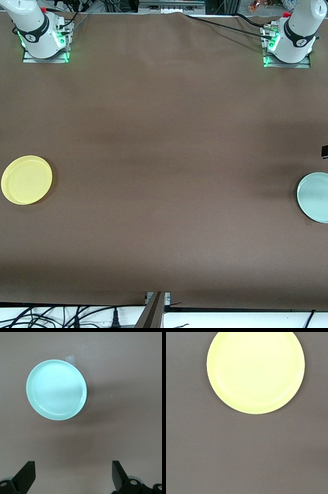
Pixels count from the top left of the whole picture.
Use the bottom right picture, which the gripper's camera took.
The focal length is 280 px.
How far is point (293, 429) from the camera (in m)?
0.576
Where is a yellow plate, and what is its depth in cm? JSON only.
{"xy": [254, 364], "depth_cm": 54.2}
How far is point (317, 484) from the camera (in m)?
0.605
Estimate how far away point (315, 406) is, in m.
0.561
